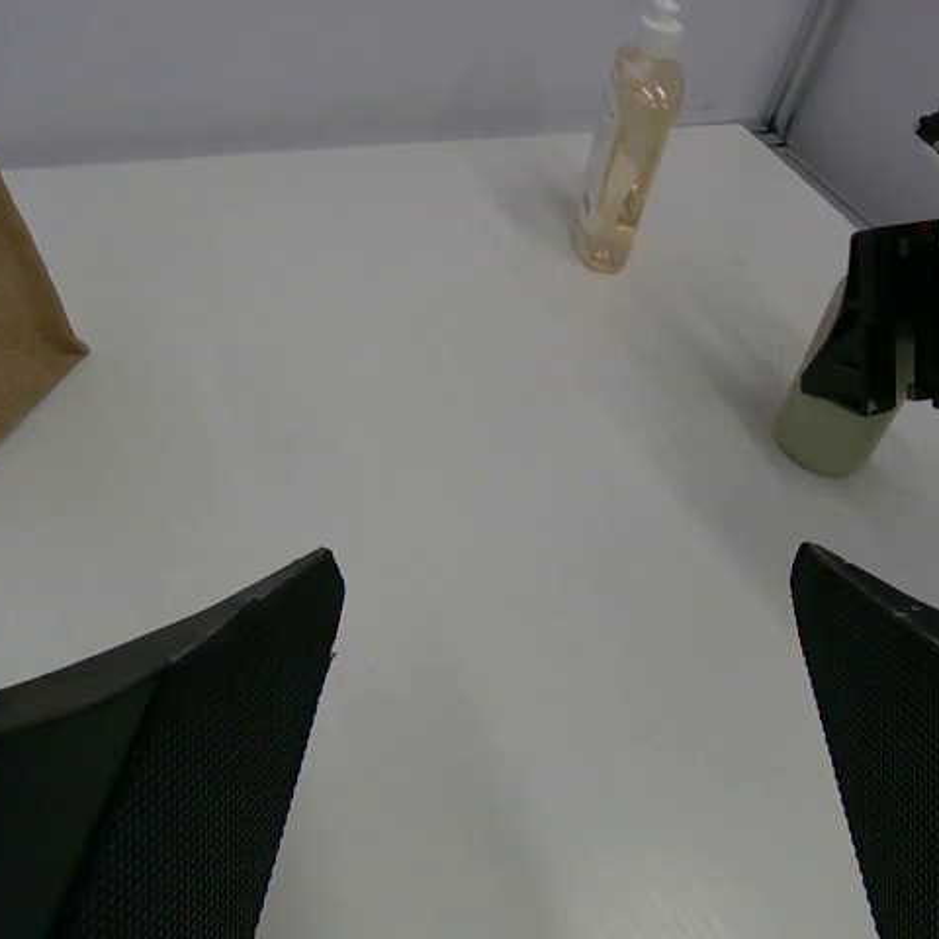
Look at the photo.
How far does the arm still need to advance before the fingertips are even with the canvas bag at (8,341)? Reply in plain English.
The canvas bag at (8,341) lies ahead of the gripper tips, along the gripper axis, by 22.9 cm.

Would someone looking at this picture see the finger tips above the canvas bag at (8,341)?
No.

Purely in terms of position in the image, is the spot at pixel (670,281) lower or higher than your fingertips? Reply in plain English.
In the image, the spot at pixel (670,281) appears higher than the fingertips.

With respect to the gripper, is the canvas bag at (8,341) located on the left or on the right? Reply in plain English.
Relative to the gripper, the canvas bag at (8,341) is on the left.

